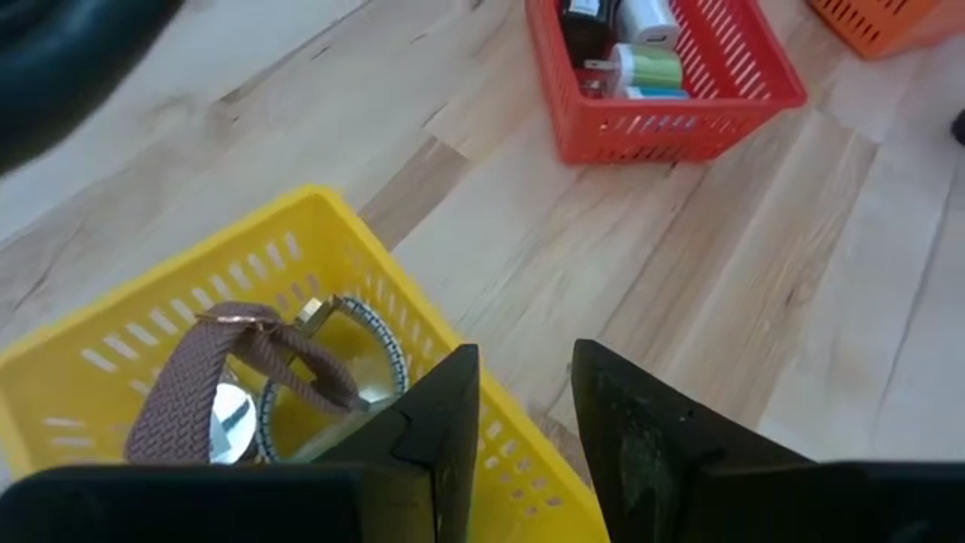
### How far does the yellow basket at [104, 355] sit to either side of the jaws in millimetres? Roughly is fine. Tell me briefly.
Roughly 134 mm to the left for the yellow basket at [104, 355].

### If the gripper moves 80 mm in the direction it points, is it still short of the yellow basket at [104, 355], or not?
no

